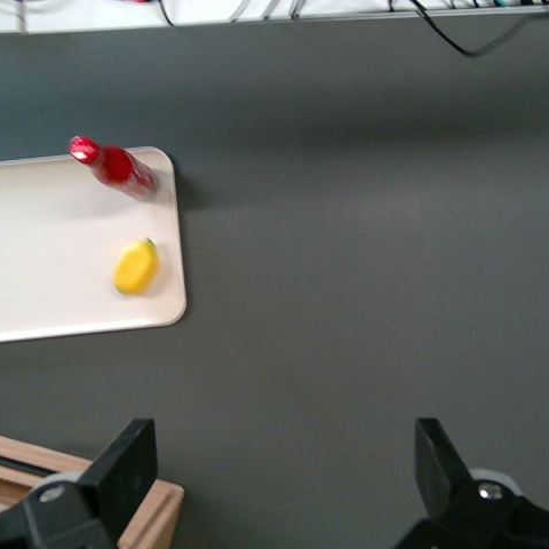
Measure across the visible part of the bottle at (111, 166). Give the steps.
Real size ≈ 4.9 cm
Edge pixels: (103, 183), (121, 149)
Size in the image = √((121 - 103)² + (183 - 149)²) = 38 px
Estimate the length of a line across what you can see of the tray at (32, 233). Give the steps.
Real size ≈ 27.3 cm
Edge pixels: (46, 158), (63, 333)
Size in the image = √((63 - 46)² + (333 - 158)²) = 176 px
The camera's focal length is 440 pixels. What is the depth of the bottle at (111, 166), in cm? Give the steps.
Depth = focal length · real size / size in the image = 440 · 4.9 / 38 = 56.7 cm
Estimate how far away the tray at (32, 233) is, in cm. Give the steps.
Depth = focal length · real size / size in the image = 440 · 27.3 / 176 = 68.2 cm
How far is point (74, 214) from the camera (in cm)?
67.7
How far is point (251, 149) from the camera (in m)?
0.69
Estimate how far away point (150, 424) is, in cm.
14.4
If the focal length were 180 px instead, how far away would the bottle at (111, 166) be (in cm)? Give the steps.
Depth = focal length · real size / size in the image = 180 · 4.9 / 38 = 23.2 cm
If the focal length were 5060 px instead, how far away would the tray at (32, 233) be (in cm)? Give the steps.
Depth = focal length · real size / size in the image = 5060 · 27.3 / 176 = 784.9 cm
